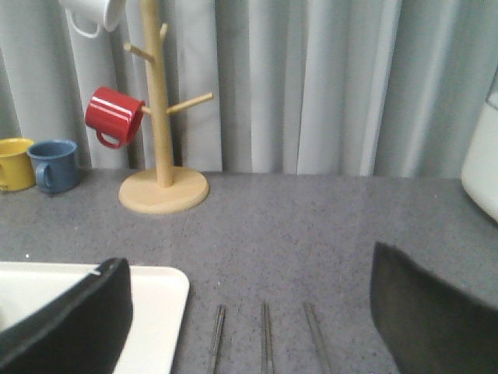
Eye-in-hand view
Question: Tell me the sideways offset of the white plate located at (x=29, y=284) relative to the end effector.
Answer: Left: 25.7 cm

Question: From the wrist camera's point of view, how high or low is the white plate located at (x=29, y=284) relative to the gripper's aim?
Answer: Down: 20.3 cm

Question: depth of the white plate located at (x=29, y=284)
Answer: 45.0 cm

